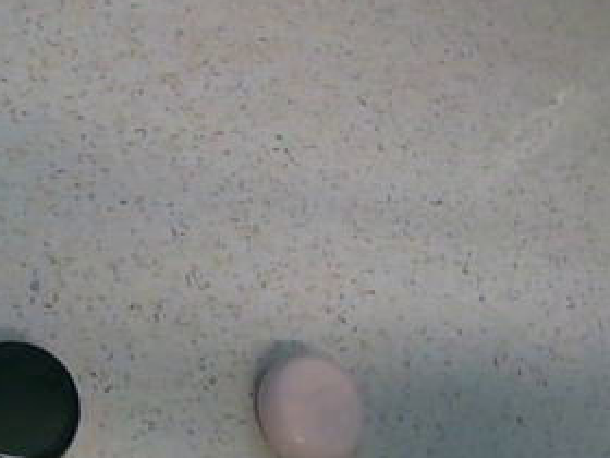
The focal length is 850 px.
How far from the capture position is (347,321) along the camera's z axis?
16.73 inches

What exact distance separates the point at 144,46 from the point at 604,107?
39.3 cm

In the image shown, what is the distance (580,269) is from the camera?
554 millimetres

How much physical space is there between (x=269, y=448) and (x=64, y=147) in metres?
0.161

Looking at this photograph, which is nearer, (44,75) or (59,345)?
(59,345)

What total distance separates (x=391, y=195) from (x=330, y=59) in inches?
3.75

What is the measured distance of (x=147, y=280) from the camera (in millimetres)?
371

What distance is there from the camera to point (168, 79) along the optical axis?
0.437 metres

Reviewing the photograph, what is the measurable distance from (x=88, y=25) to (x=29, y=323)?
171mm

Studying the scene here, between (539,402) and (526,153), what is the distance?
182mm

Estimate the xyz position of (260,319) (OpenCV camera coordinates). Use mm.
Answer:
(-21, 41, 395)

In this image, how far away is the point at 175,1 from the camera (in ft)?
1.539

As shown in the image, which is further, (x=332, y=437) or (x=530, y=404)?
(x=530, y=404)

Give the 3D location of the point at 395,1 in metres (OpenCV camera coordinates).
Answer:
(0.062, -0.158, 0.592)

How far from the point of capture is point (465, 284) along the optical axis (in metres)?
0.487

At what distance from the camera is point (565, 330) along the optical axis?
515 millimetres

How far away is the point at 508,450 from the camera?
1.455 ft

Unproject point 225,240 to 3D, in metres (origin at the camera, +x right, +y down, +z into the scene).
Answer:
(-0.039, 0.005, 0.406)

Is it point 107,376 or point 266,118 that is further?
point 266,118

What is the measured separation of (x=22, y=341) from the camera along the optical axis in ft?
1.066

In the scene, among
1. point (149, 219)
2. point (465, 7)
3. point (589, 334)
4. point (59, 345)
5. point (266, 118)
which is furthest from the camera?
point (465, 7)

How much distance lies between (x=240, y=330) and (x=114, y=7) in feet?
0.612

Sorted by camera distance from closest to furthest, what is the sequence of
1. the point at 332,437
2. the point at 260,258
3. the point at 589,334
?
the point at 332,437 → the point at 260,258 → the point at 589,334
